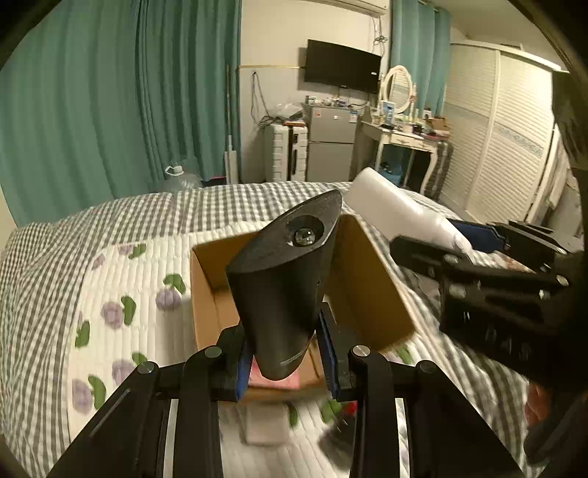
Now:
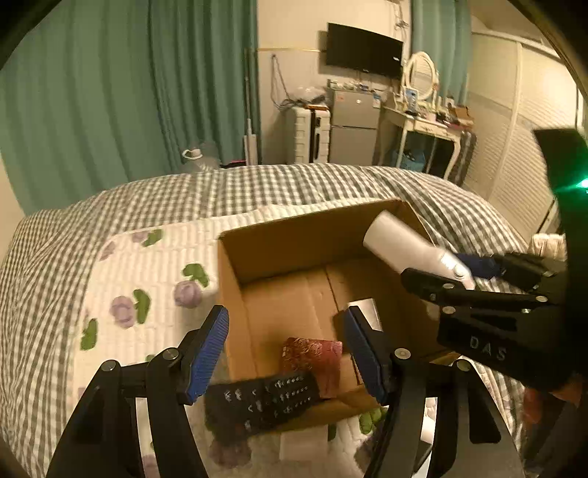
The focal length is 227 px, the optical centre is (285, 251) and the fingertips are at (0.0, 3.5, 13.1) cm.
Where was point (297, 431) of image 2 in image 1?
[256, 409]
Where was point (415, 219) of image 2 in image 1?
[361, 233]
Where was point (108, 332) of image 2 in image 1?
[99, 332]
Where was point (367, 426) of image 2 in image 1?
[328, 417]
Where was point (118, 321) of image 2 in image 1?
[107, 323]
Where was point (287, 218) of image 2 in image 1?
[253, 232]
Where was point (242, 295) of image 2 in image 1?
[214, 298]
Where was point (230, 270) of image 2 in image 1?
[203, 277]
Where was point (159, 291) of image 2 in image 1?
[143, 297]
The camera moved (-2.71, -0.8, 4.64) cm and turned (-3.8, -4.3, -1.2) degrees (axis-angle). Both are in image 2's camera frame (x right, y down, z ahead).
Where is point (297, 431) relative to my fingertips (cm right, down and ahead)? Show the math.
Match in image 1: (256, 409)
Lens distortion: too large to triangulate
Depth by eye ≈ 17.6 cm
Right of the camera ≈ 1.2 cm
Down from the camera ≈ 18.3 cm
Offset = (right, down, depth) - fingertips = (1.2, 18.3, 17.6) - (0.0, 3.5, 13.1) = (1.2, 14.8, 4.5) cm
If I closed now, would that point be between the fingertips? no
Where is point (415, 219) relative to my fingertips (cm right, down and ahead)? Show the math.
Match in image 1: (361, 233)
Lens distortion: too large to triangulate
Depth by eye ≈ 22.7 cm
Right of the camera ≈ 14.9 cm
Down from the camera ≈ -3.7 cm
Offset = (right, down, depth) - fingertips = (14.9, -3.7, 22.7) - (0.0, 3.5, 13.1) = (14.9, -7.2, 9.6) cm
If I closed now, would that point be between the fingertips? no
